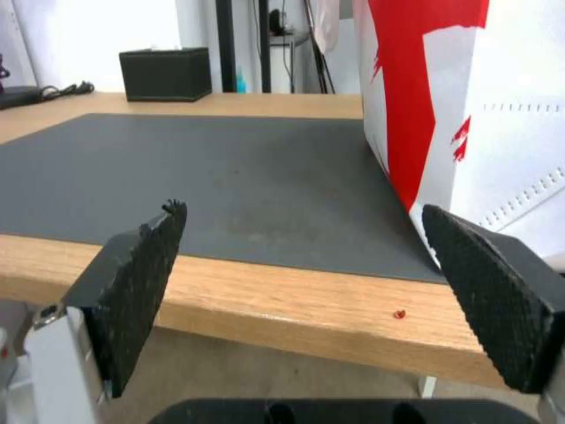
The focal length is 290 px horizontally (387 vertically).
Tell me the distance from the camera to pixel (x=73, y=25).
88.8 centimeters
Tell me the distance from the camera to pixel (x=531, y=158).
20.6 centimeters
Tell me the distance from the camera to pixel (x=186, y=265).
26.5 centimeters
Tell me the distance from the camera to pixel (x=361, y=252).
27.2 centimeters
Tell me the distance from the camera to pixel (x=290, y=224).
30.8 centimeters
Tell me the distance from the camera to pixel (x=218, y=307).
23.3 centimeters
